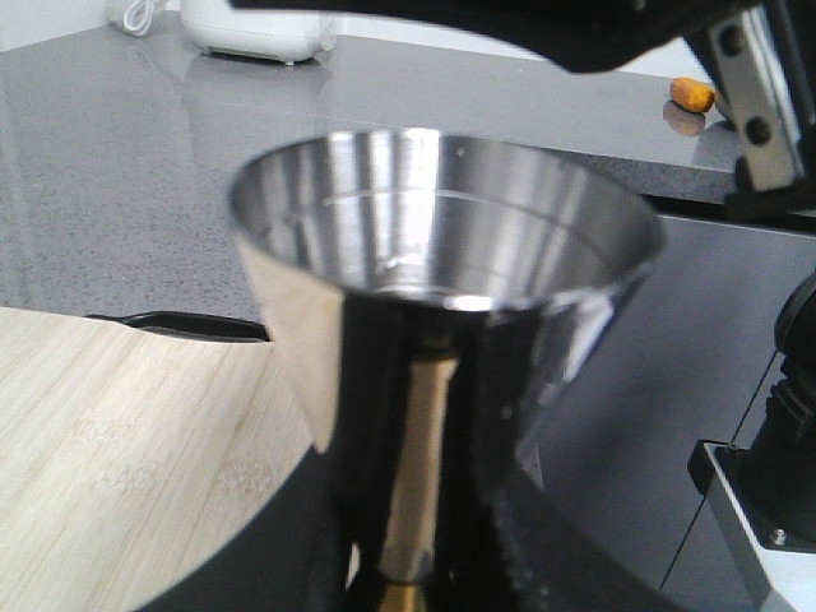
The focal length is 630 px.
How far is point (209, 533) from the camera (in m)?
0.207
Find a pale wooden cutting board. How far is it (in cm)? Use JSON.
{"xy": [145, 443], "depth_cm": 23.7}
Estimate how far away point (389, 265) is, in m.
0.133
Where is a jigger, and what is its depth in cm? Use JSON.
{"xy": [440, 277], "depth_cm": 13.5}
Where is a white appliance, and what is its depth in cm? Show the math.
Pixel: (287, 37)
Edges: (182, 23), (333, 42)
Size in the image = √((333 - 182)² + (42 - 23)²) = 152 px
Actual size ≈ 21.6 cm
Depth = focal length × actual size / size in the image = 630 × 21.6 / 152 = 89.5 cm
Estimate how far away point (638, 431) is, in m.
0.831
